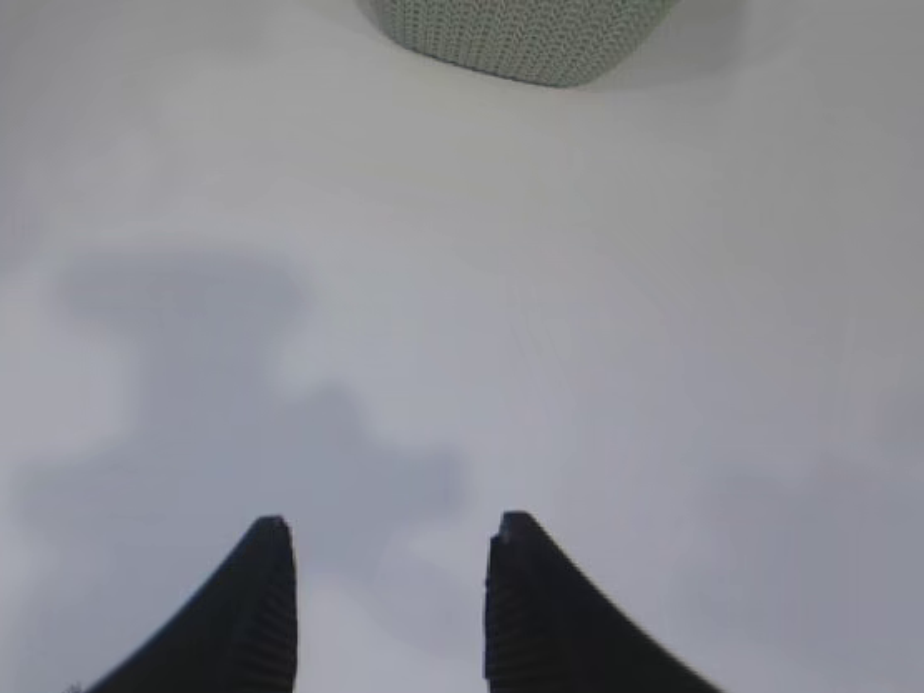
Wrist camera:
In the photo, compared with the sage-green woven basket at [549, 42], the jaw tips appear lower.
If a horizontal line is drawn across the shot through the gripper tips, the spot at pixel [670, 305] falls above it.
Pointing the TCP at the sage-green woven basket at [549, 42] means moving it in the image up.
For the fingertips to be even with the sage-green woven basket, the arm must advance 10.9 inches.
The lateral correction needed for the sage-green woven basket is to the right.
